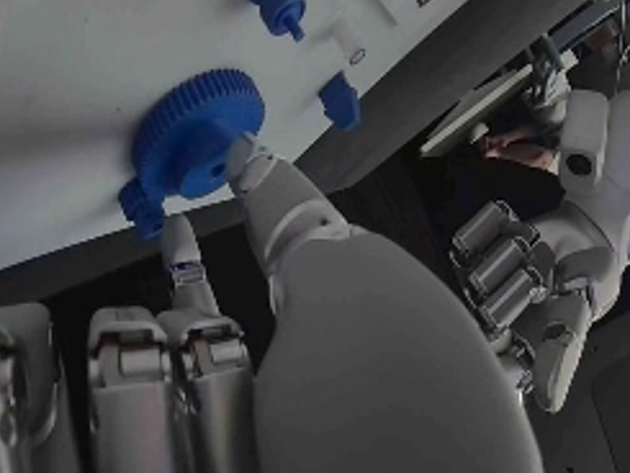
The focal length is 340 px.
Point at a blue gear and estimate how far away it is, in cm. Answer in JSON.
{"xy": [183, 140], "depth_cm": 12.9}
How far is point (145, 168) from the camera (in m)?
0.130
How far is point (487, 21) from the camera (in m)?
0.253
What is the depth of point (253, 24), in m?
0.111
